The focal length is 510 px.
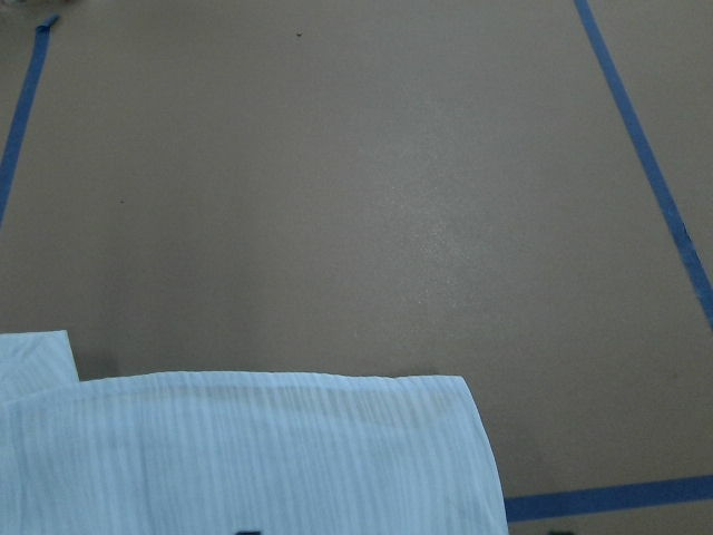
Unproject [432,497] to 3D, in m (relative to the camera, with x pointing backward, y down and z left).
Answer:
(-0.223, 0.100, -0.032)

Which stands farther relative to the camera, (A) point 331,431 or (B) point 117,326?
(B) point 117,326

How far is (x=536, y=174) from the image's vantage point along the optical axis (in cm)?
31.8

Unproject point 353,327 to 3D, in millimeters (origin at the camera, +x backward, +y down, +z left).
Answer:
(-273, 32, 2)

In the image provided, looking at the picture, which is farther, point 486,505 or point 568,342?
point 568,342

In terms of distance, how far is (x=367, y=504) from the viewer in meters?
0.228

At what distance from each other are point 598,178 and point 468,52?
5.14 inches

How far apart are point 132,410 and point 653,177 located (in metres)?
0.323

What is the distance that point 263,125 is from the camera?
0.336 metres

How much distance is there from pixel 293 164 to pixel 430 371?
0.501 ft

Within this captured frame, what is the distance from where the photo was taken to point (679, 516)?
0.757ft

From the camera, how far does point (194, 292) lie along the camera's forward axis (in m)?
0.282

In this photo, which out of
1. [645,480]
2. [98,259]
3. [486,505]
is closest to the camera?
[486,505]

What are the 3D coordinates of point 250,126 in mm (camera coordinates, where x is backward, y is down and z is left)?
(-335, -91, 70)

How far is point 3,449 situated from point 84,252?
0.108 m

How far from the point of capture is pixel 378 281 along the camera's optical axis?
0.934ft

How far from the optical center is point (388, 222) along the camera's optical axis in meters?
0.303

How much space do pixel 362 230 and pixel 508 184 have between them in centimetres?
9.5

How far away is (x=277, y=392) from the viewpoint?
0.820 feet

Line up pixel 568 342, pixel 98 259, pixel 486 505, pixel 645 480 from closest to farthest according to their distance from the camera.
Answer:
1. pixel 486 505
2. pixel 645 480
3. pixel 568 342
4. pixel 98 259

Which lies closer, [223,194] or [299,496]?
[299,496]

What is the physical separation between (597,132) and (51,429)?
35.3 cm

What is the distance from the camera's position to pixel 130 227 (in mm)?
300
